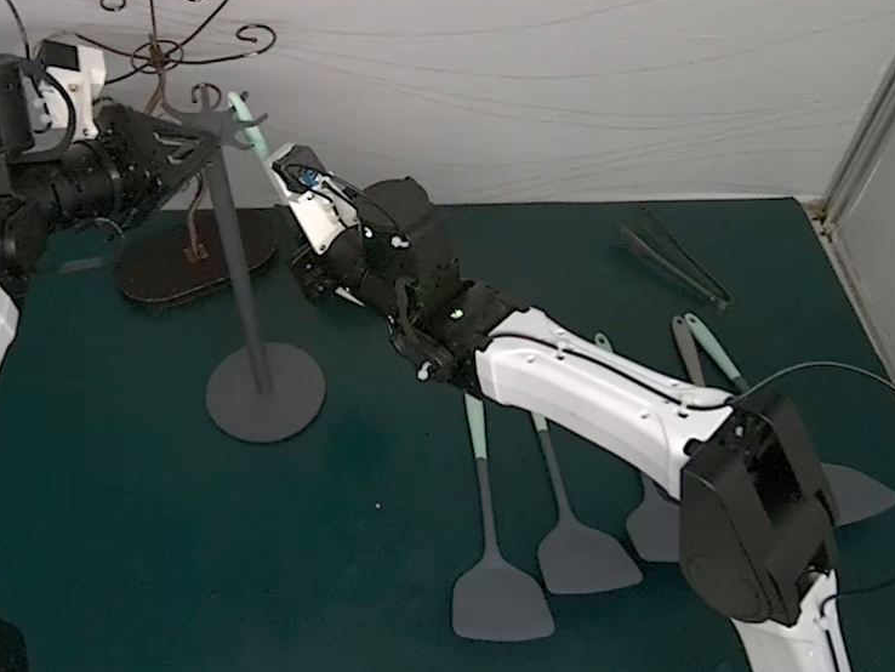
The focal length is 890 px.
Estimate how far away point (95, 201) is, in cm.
63.6
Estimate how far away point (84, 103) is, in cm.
66.1
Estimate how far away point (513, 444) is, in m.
1.001
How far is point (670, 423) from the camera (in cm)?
56.1
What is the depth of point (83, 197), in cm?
62.5
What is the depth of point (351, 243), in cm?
75.9
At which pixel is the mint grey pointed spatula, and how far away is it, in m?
(695, 326), 1.112 m
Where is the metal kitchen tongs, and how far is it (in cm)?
(722, 296), 114.3 cm
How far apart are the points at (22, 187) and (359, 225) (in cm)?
24.0
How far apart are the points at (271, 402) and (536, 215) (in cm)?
45.2
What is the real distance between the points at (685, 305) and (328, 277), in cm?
58.4
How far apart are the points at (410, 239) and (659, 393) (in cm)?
20.5
